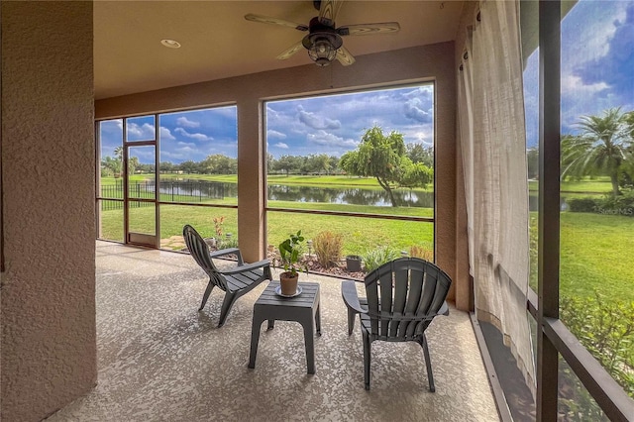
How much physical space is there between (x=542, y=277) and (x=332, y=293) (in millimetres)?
2786

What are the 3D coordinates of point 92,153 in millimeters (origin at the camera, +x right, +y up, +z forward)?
(-1547, 399, 1958)

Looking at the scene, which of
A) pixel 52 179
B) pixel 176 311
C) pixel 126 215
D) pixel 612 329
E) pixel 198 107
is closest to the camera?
pixel 612 329

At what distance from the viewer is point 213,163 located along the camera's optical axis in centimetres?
558

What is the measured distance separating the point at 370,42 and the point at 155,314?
398 centimetres

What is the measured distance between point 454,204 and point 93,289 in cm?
359

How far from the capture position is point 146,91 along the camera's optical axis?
5547mm

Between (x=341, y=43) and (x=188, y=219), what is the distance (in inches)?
187

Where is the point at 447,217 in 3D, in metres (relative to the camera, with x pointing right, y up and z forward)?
(1.60, -0.08, 3.49)

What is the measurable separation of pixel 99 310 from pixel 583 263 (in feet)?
13.4

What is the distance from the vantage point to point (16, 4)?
1562 millimetres

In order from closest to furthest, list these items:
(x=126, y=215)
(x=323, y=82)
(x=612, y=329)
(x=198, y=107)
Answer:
(x=612, y=329) → (x=323, y=82) → (x=198, y=107) → (x=126, y=215)

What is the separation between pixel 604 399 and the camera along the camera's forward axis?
796 millimetres

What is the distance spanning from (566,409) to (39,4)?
339 cm

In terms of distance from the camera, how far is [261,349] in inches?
97.0

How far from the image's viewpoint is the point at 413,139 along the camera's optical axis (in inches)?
155

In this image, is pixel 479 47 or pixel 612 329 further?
pixel 479 47

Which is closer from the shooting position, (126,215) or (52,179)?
(52,179)

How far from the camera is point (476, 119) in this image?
1.88m

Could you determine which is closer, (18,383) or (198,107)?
(18,383)

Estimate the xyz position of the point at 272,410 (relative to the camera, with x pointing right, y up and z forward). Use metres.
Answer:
(-0.28, -1.26, 1.79)

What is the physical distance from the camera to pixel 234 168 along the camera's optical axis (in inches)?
206

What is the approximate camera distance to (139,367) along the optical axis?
2197mm
